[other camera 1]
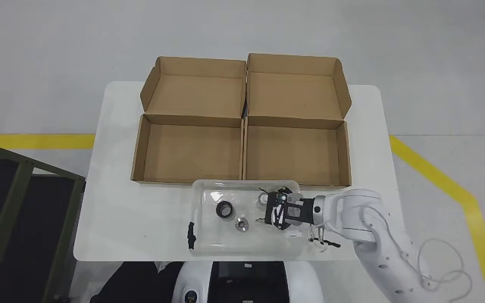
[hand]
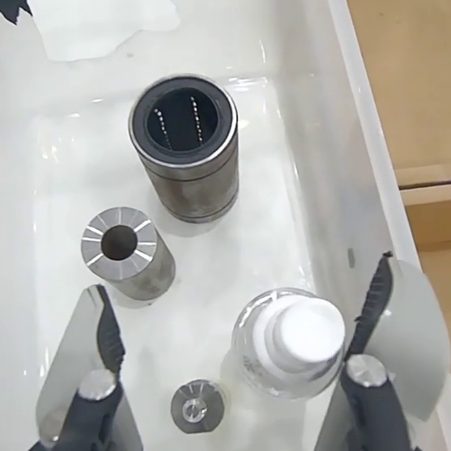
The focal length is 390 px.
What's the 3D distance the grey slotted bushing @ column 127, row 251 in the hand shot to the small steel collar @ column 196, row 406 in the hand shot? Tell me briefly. Best guess: 8.6 centimetres.
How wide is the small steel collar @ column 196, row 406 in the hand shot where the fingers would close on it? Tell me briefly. 2.4 centimetres, roughly.
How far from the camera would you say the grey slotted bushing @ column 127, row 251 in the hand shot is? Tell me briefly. It's about 19.9 centimetres away.
